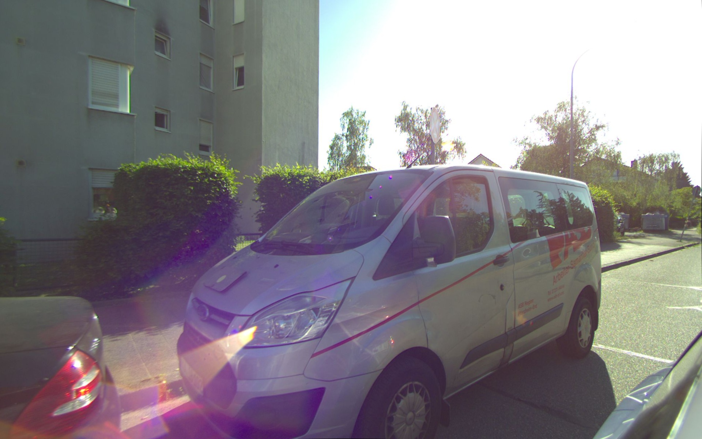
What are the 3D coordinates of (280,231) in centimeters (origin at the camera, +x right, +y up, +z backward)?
(-65, -15, -357)

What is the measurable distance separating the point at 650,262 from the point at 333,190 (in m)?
13.0

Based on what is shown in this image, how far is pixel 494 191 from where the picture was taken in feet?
9.83

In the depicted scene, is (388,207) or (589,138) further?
(589,138)

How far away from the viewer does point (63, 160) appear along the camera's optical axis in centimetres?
883

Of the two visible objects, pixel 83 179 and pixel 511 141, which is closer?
pixel 83 179

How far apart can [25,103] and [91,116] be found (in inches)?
49.4

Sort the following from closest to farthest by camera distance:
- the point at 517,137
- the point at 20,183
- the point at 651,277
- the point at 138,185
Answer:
the point at 138,185, the point at 20,183, the point at 651,277, the point at 517,137

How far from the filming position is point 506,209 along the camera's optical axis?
3.04 metres

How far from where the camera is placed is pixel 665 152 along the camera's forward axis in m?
34.0

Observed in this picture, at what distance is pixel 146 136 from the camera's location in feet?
43.3

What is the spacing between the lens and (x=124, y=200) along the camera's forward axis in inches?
310

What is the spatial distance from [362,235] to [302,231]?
0.78 metres

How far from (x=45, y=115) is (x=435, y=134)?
29.8 ft

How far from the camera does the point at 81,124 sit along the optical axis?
903 centimetres

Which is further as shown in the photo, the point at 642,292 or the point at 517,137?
the point at 517,137

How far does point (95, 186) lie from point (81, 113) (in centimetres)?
177

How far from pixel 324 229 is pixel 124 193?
22.5 ft

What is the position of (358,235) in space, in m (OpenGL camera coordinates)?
(0.08, -0.13, -2.45)

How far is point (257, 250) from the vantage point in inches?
118

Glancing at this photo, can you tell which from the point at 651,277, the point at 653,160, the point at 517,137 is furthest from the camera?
the point at 517,137

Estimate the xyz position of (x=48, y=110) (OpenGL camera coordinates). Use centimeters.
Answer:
(-710, 240, -866)

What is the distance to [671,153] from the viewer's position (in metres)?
33.9
